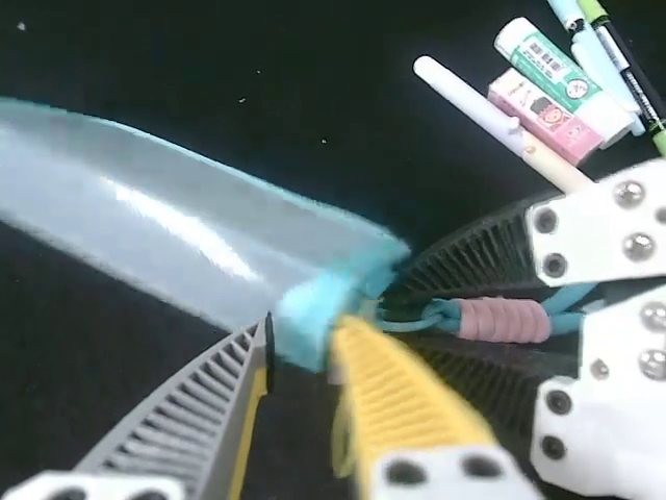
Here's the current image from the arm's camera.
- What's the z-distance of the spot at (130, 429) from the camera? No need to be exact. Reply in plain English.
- The z-distance from the camera to the spot at (130, 429) is 85 mm.
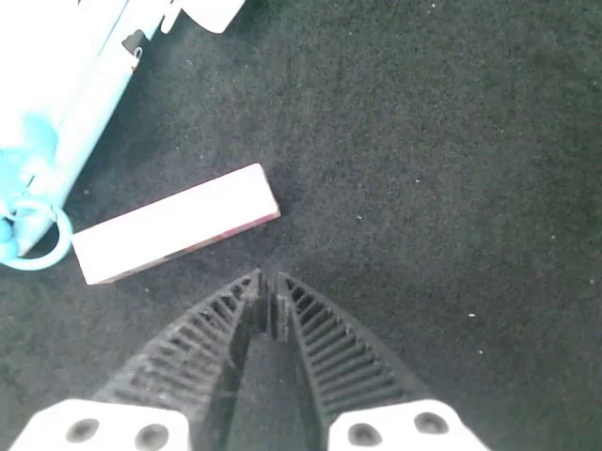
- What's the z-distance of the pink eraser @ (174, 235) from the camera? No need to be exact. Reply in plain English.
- The z-distance from the camera to the pink eraser @ (174, 235) is 158 mm.
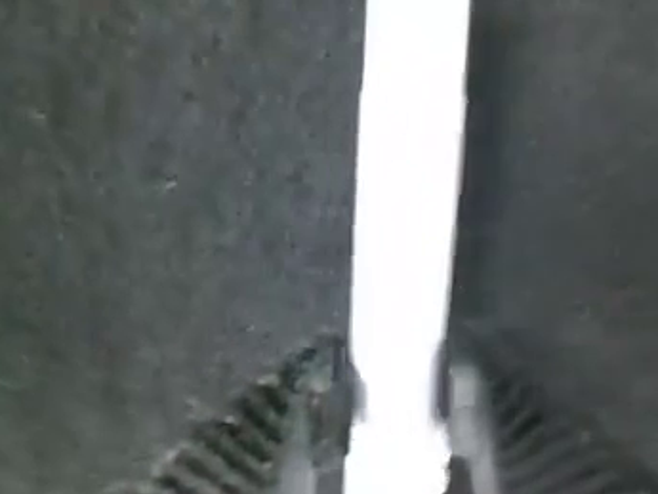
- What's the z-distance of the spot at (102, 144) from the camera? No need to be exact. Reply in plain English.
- The z-distance from the camera to the spot at (102, 144) is 133 mm.
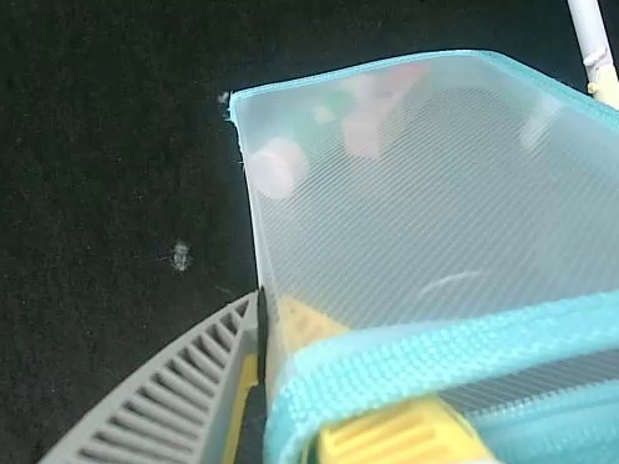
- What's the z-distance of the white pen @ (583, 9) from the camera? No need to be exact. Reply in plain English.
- The z-distance from the camera to the white pen @ (583, 9) is 279 mm.
